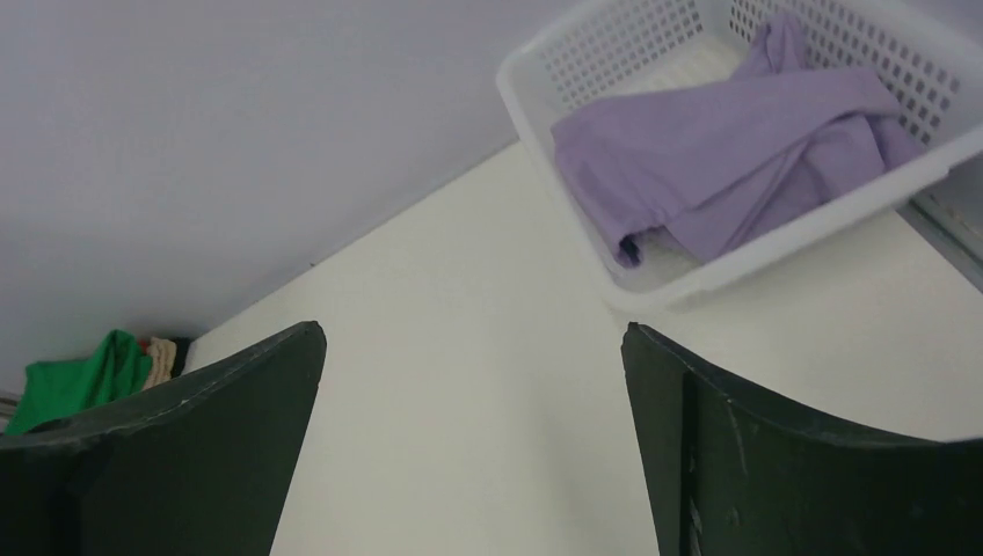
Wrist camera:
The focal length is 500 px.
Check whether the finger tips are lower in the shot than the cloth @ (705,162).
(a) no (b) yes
b
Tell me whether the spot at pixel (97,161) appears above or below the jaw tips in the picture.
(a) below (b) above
b
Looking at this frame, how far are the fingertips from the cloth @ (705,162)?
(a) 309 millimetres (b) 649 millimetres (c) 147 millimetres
a
